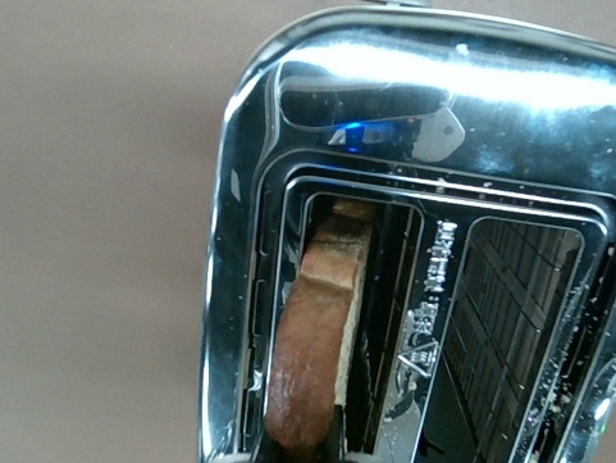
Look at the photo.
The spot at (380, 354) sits 17.5 cm from the camera.
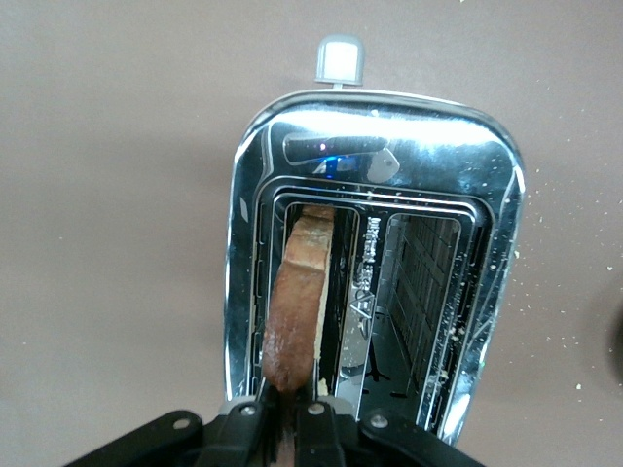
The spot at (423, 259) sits 24.6 cm from the camera.
